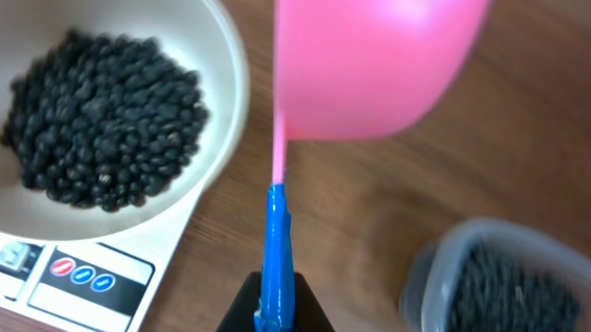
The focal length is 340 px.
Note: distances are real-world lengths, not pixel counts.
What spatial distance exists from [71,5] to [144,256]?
170 mm

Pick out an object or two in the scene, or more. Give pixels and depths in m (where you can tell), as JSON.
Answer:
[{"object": "pink scoop", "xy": [374, 49]}, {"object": "bowl", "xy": [225, 76], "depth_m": 0.206}]

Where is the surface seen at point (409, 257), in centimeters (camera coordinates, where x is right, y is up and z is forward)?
(10.1, -8.1, 30.7)

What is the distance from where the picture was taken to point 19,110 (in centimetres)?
20.3

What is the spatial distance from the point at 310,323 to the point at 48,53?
249 mm

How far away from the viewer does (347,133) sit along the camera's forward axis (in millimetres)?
97

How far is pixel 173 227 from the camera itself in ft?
0.783

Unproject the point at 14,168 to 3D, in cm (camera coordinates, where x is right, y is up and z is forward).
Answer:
(-17.2, -0.2, 19.6)

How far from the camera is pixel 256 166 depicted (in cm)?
28.4

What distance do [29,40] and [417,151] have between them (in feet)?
1.037

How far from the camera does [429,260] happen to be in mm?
272

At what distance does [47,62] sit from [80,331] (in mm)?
182

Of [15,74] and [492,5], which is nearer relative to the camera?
[15,74]

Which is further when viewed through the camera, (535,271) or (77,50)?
(535,271)

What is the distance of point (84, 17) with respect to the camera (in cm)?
21.4

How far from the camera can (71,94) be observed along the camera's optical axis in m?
0.205

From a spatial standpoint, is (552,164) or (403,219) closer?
(403,219)

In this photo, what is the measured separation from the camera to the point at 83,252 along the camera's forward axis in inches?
8.73
